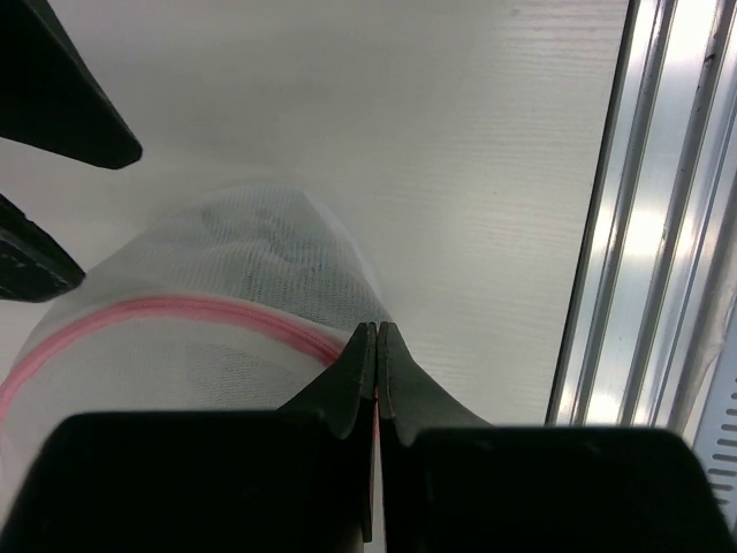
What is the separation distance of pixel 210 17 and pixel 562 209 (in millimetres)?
239

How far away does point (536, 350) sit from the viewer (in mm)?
292

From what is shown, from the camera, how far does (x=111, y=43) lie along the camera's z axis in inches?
10.81

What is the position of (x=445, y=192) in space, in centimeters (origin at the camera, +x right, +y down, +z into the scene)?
(4.3, -5.1, 27.5)

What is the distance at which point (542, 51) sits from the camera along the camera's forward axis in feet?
0.820

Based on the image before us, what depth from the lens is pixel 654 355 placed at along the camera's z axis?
283 millimetres

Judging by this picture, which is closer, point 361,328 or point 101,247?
point 361,328

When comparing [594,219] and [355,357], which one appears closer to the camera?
[355,357]

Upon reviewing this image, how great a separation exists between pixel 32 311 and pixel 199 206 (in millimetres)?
158

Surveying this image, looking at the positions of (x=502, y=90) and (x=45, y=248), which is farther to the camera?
(x=502, y=90)

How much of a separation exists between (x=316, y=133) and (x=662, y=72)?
0.199 m

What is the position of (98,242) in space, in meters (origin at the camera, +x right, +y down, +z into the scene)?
(-0.190, -0.024, 0.307)

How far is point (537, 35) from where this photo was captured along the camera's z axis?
0.815 feet

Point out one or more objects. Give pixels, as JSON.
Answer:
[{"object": "pink-rimmed mesh bag", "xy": [236, 294]}]

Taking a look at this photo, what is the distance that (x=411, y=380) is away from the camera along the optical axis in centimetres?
9.5

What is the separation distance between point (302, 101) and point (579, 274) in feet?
0.657

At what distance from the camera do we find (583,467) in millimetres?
31

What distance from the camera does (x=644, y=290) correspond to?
275mm
